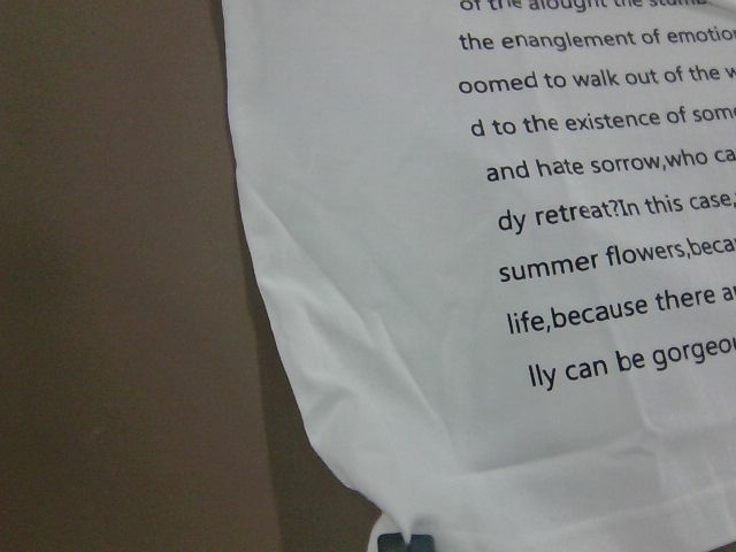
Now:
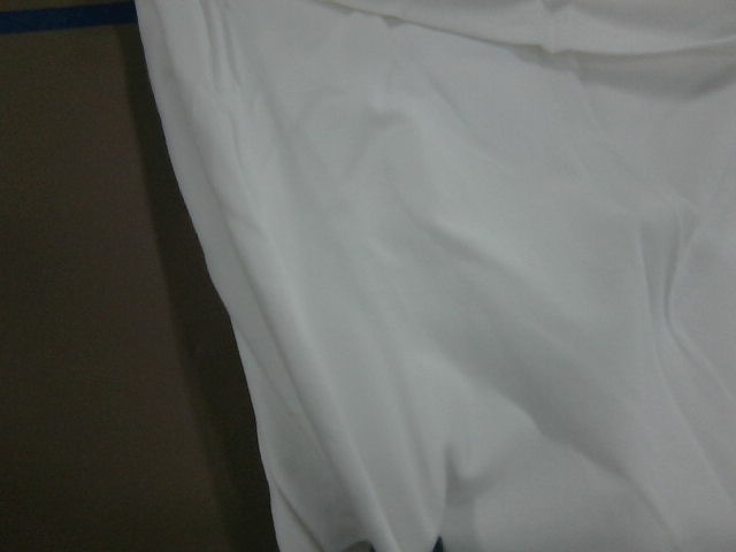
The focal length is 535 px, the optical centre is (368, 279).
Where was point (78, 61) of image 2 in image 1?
out of view
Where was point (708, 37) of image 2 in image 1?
out of view
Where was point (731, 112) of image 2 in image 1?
out of view
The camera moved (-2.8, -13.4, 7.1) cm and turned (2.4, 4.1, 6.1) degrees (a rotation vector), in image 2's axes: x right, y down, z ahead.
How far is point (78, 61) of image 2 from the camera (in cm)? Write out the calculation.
Same point in image 1: out of view, so can't triangulate
Depth by eye ≈ 19.9 cm
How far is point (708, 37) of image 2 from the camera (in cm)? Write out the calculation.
Same point in image 1: out of view, so can't triangulate
Depth by eye ≈ 26.1 cm
